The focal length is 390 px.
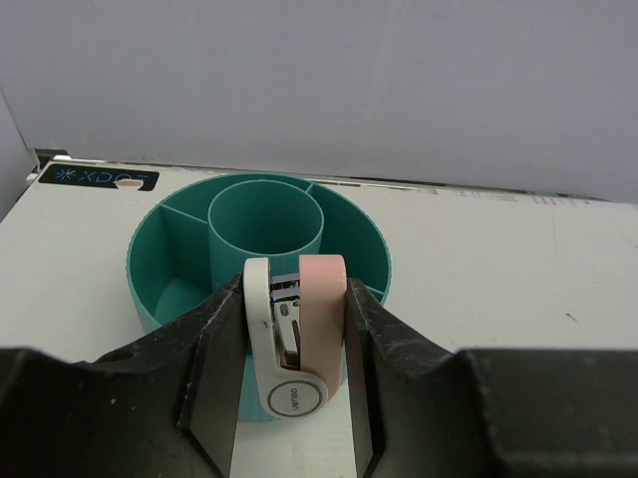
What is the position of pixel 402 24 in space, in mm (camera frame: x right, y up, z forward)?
(87, 210, 373)

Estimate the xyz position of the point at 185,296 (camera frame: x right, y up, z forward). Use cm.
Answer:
(-8.8, -3.7, 27.3)

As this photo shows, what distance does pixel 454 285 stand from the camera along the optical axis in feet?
1.169

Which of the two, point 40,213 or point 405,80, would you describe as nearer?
point 40,213

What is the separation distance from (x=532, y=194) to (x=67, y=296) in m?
0.558

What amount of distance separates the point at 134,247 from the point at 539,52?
0.428 meters

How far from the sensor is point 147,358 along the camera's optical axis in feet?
0.244

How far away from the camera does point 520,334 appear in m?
0.326

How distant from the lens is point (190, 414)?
0.079 m

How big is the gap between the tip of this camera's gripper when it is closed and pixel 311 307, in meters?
0.022

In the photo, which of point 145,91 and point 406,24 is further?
point 145,91

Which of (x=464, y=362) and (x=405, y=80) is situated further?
(x=405, y=80)

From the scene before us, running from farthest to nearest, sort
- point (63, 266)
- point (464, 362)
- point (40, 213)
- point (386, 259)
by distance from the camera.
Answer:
point (40, 213), point (63, 266), point (386, 259), point (464, 362)

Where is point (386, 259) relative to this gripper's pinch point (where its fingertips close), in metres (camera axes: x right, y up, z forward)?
(0.049, 0.007, 0.082)

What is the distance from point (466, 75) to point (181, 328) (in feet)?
1.390

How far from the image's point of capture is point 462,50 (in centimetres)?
39.5

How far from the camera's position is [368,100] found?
428 mm

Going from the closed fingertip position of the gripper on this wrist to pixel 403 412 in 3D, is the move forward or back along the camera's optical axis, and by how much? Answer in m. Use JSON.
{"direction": "back", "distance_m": 0.095}

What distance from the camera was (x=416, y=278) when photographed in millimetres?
356

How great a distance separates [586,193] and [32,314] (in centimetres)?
64.4

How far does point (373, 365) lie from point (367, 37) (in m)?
0.380

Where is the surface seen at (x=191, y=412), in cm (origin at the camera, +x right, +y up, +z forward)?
(-2.4, -3.5, 7.9)

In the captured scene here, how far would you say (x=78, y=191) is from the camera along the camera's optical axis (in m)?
0.379

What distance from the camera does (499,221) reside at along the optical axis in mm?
438

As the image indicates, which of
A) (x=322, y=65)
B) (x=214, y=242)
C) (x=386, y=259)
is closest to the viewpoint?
(x=214, y=242)

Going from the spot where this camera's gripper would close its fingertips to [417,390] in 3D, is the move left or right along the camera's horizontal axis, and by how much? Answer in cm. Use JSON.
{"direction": "right", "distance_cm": 1.8}

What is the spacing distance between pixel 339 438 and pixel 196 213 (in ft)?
0.559
